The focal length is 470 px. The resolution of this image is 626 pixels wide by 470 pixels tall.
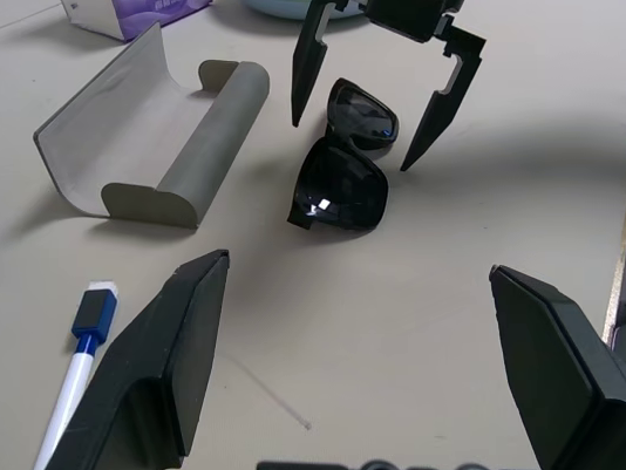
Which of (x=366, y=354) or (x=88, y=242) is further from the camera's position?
(x=88, y=242)

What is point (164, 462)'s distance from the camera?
0.089 meters

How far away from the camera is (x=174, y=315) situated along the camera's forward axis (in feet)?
0.305

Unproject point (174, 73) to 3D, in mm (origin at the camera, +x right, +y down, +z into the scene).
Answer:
(-122, -142, 410)

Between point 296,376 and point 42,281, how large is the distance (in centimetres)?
15.0

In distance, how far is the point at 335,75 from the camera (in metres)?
0.399

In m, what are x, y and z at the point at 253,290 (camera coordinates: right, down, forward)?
(-0.031, 0.029, 0.245)

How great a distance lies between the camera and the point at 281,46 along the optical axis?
0.440 meters

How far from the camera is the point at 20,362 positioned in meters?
0.219

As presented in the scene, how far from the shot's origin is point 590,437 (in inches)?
3.09

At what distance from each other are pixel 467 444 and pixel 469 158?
0.193 metres

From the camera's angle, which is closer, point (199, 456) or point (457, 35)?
point (199, 456)

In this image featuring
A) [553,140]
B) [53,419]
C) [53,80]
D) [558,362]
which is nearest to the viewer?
[558,362]

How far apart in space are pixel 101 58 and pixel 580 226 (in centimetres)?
42.1

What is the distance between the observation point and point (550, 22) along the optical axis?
17.99 inches

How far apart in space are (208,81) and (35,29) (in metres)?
0.242

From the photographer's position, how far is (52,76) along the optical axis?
1.351ft

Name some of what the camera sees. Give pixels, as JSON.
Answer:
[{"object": "grey glasses case", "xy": [168, 143]}]
